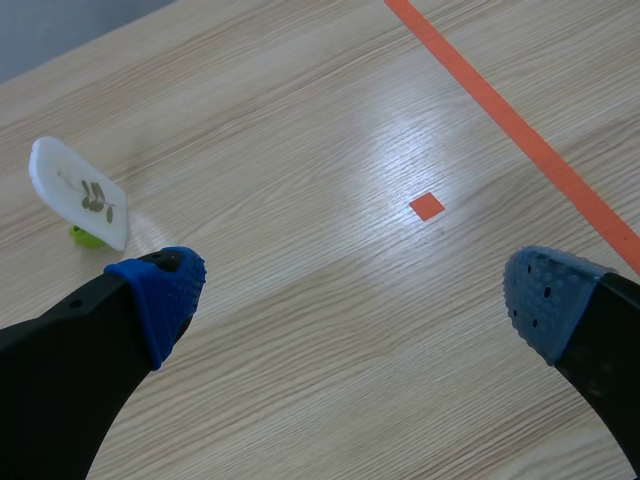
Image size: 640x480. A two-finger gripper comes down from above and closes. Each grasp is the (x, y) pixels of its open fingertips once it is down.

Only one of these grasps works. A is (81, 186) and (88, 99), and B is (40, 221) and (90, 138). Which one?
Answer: B

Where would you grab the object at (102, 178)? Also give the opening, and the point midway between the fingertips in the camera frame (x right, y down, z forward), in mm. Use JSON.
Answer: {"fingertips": [[62, 233], [75, 136]], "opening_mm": 86, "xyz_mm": [-192, -49, 294]}

